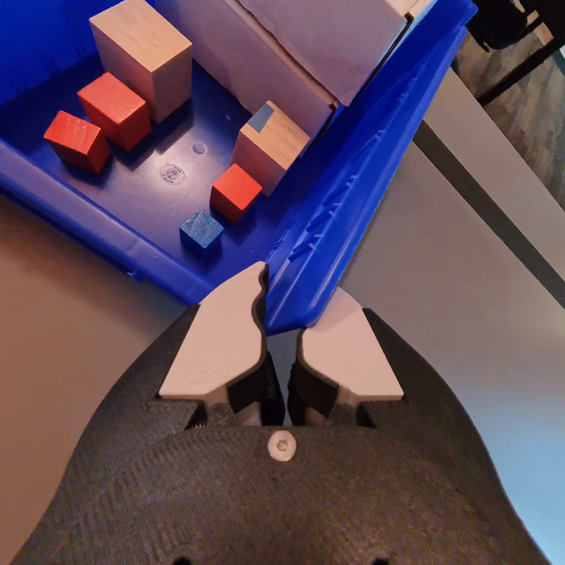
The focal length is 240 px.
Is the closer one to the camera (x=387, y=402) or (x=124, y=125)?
(x=387, y=402)

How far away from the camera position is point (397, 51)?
0.196 metres

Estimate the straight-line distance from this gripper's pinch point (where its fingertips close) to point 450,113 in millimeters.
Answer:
383

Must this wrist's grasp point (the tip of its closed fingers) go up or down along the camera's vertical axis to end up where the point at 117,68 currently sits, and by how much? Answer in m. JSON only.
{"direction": "up", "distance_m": 0.127}

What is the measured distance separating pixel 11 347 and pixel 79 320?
3.1cm

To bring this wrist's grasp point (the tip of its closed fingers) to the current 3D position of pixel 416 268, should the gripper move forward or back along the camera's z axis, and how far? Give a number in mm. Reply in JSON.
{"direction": "forward", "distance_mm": 109}

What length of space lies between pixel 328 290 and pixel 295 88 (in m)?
0.165

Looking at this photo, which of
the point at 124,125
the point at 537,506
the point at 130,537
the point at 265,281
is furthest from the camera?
the point at 537,506

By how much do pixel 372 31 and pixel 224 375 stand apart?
7.55 inches

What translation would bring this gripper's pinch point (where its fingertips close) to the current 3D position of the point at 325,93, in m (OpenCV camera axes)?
(0.031, -0.126, 0.023)

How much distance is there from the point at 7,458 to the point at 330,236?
0.192 metres

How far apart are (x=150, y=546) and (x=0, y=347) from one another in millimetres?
154

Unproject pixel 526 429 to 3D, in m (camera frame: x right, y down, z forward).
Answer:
(0.280, 0.168, 0.271)

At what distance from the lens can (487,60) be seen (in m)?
2.105

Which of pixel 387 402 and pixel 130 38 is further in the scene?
pixel 130 38

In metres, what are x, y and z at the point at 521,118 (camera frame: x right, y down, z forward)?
(2.173, -1.489, 2.152)

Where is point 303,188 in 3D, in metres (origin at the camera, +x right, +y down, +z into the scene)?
(0.018, -0.082, 0.207)

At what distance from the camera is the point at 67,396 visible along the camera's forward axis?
13.1 centimetres

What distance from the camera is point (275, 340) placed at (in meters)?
0.182

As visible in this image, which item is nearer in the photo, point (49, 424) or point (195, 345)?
point (195, 345)

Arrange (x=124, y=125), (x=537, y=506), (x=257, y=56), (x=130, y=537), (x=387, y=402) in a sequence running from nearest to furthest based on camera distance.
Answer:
(x=130, y=537) < (x=387, y=402) < (x=124, y=125) < (x=257, y=56) < (x=537, y=506)

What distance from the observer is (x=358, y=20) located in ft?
0.434

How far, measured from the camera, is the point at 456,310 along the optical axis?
0.265 m

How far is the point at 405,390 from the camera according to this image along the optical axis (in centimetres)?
6.5

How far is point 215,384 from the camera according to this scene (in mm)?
66

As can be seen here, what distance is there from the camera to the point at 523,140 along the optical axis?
6.803 feet

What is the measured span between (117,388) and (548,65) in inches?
185.46
